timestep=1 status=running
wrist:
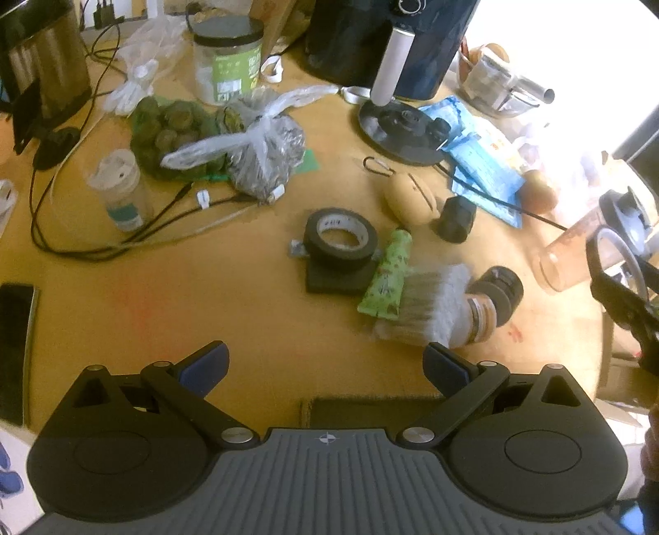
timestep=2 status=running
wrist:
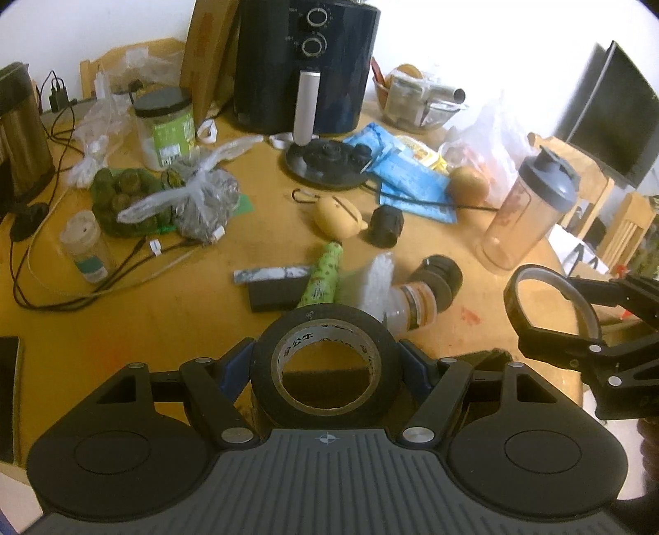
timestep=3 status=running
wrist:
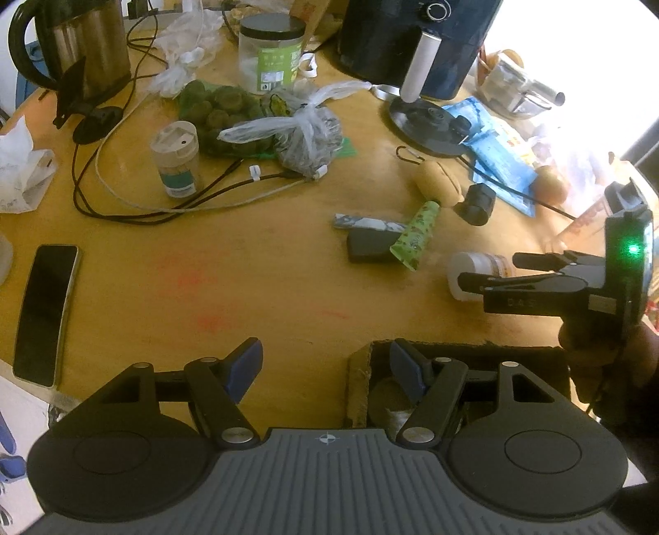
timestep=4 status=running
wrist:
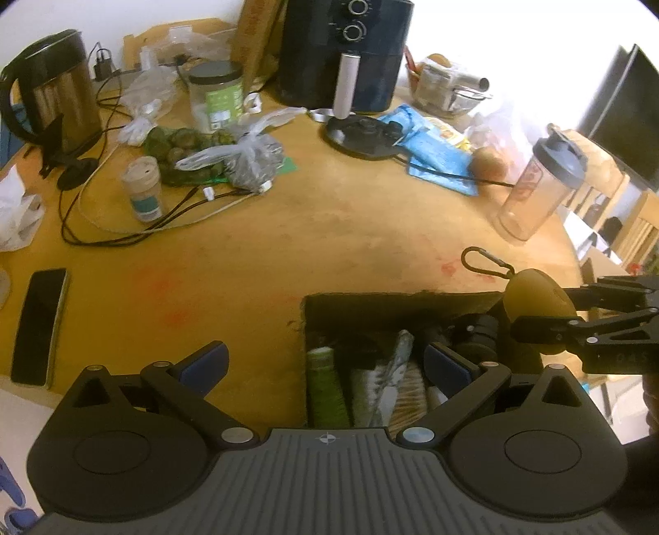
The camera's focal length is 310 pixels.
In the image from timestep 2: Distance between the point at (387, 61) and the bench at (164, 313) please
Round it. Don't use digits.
Eighty-two centimetres
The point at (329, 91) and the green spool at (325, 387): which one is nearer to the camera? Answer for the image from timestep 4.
The green spool at (325, 387)
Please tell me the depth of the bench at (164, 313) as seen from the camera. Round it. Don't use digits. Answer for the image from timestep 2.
Twenty-seven centimetres
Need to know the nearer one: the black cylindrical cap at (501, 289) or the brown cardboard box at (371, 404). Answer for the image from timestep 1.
The brown cardboard box
